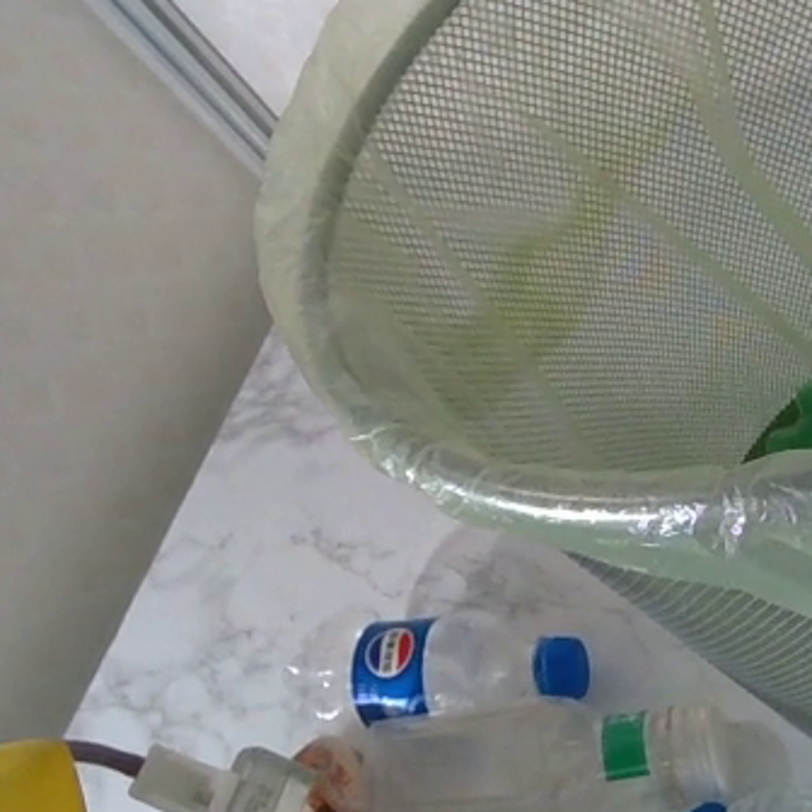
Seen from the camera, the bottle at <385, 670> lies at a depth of 47 cm.
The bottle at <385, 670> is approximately 5 cm in width.
